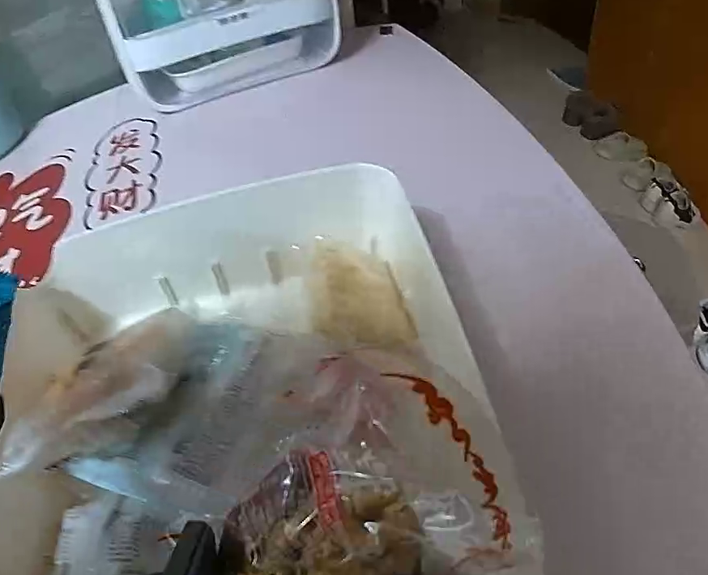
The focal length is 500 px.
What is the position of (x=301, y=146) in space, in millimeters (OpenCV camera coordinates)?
(-48, -140, 473)

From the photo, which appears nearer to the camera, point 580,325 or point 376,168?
point 376,168

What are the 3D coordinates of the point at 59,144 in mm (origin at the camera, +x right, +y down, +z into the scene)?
(-370, -209, 550)

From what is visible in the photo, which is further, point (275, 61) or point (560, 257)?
point (275, 61)

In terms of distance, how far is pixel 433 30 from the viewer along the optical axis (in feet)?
8.201

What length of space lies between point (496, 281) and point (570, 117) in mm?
1824

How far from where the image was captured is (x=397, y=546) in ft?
0.286

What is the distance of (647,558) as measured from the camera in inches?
8.69

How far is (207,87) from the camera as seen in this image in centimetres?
53.9

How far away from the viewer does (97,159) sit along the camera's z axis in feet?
1.660

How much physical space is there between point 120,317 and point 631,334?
37.2 cm

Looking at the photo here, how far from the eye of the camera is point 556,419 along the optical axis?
0.923 ft

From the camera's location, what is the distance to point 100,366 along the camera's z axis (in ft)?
0.733

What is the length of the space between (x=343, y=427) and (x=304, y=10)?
534mm

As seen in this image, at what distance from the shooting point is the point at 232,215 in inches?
11.93

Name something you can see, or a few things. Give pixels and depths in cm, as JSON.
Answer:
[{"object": "white bin", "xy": [417, 267], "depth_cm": 26.9}]

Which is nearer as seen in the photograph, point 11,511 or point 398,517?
point 398,517

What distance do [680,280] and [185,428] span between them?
1.543 meters
